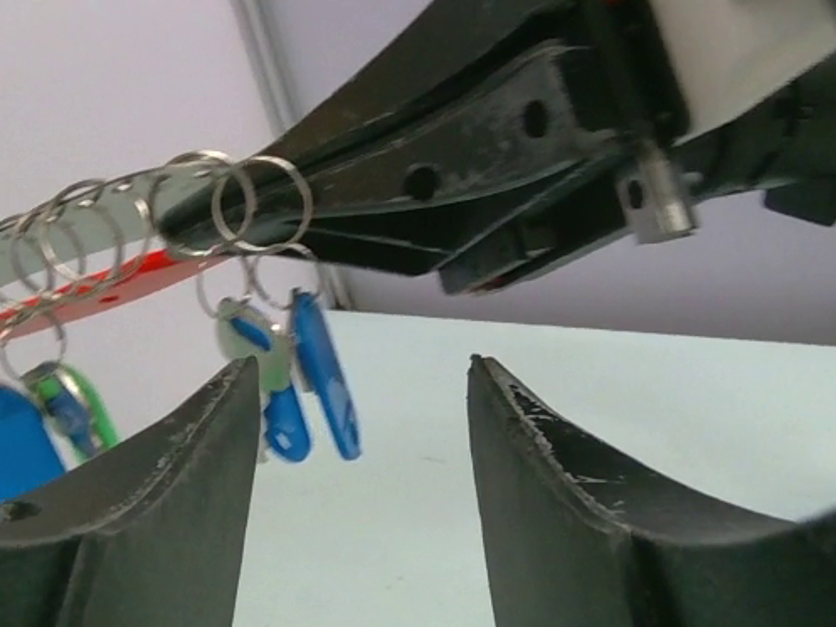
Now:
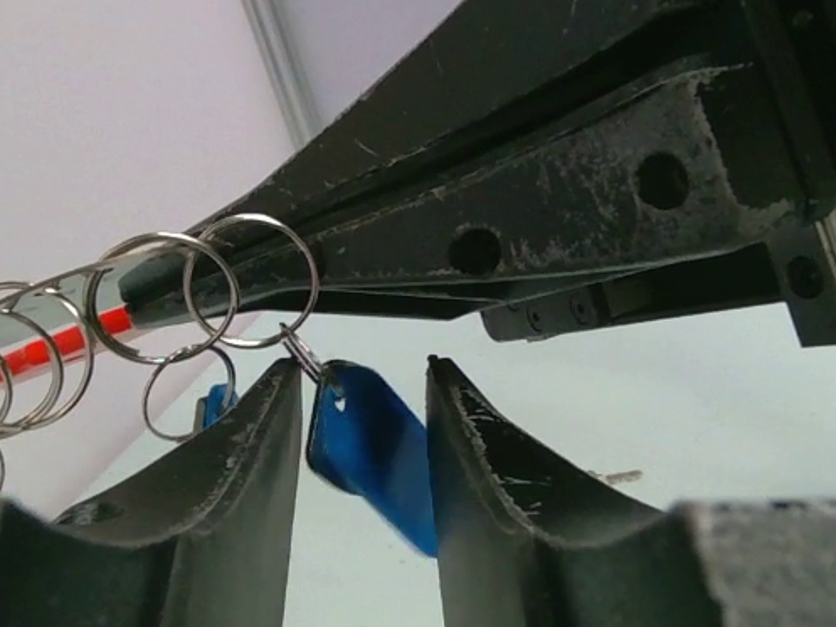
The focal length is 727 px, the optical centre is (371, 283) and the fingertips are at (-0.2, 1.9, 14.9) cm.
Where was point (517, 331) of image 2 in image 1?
[463, 281]
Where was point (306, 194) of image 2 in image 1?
[306, 147]
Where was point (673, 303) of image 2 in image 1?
[569, 243]
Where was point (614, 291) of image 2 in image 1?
[529, 235]
